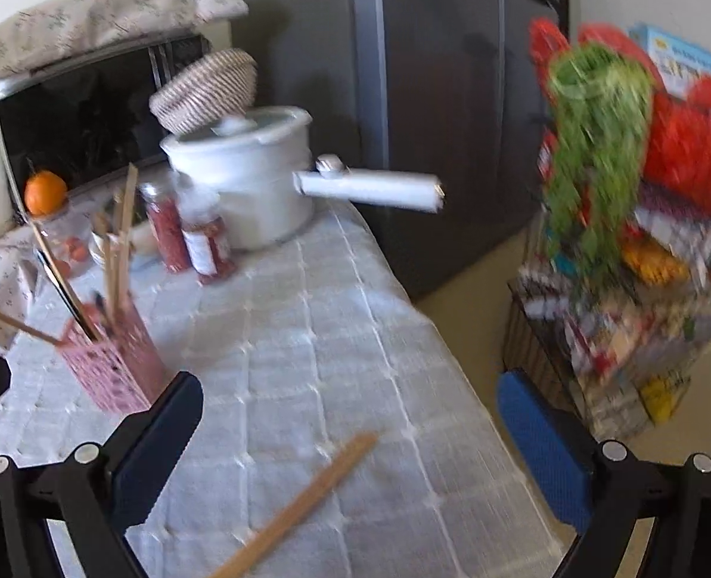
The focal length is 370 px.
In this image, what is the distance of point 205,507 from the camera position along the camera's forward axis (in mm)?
242

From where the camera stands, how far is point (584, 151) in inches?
10.60

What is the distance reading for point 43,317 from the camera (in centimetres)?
43.3

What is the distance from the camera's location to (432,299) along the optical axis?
0.92 m

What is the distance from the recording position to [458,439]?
0.28m

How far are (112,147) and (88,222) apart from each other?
156mm

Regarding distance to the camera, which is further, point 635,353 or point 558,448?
point 635,353

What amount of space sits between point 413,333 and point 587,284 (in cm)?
19.6

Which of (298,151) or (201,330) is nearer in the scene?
(201,330)

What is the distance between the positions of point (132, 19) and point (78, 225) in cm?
40.8

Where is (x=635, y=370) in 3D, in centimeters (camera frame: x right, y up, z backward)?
(35.0, -10.6, -35.4)

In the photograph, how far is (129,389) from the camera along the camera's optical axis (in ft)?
0.97

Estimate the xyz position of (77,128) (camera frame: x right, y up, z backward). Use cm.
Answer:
(-52.3, 29.5, -49.3)

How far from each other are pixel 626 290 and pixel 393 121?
0.47 metres

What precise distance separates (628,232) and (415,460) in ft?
1.00

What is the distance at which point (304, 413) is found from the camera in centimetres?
32.2

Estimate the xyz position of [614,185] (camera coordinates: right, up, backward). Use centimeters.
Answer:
(22.3, 8.5, -24.9)

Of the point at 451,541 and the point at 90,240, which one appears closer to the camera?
the point at 451,541

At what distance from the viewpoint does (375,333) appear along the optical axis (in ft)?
1.31

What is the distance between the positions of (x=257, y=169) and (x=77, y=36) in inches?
18.17

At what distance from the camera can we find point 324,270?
49.9cm

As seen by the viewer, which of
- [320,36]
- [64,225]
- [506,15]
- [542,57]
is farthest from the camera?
[506,15]

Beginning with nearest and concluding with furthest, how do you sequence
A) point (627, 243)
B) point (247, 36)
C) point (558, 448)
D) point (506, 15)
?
point (558, 448) → point (627, 243) → point (506, 15) → point (247, 36)
